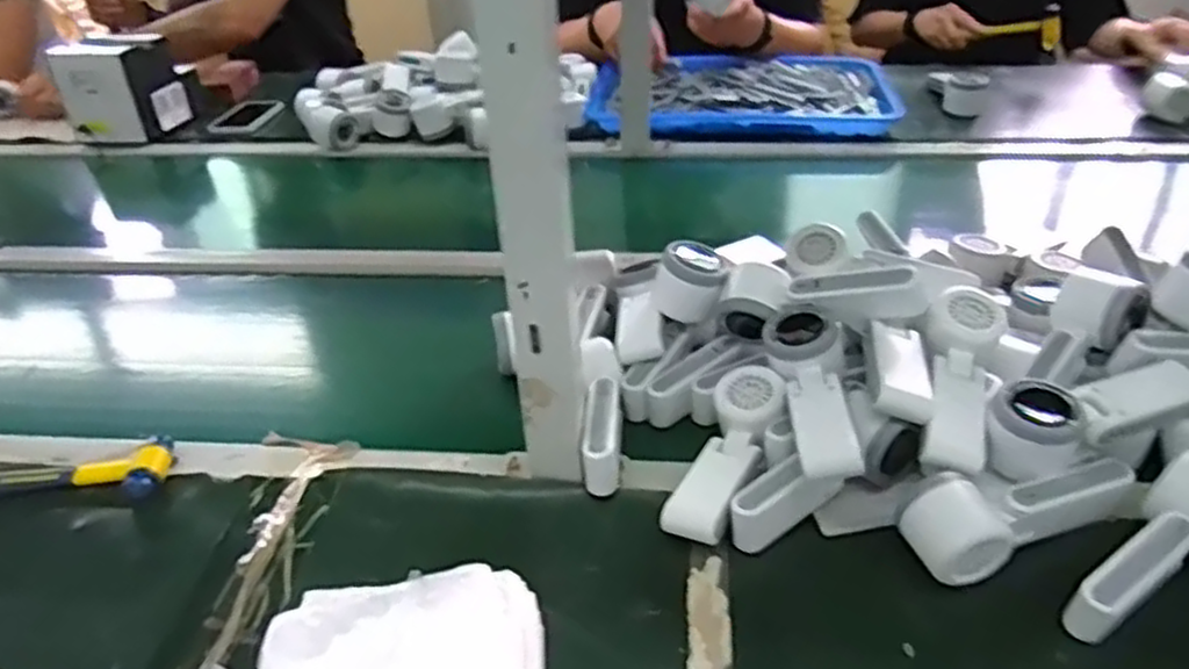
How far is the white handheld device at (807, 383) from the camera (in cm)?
61.0
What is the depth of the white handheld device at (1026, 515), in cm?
55.6
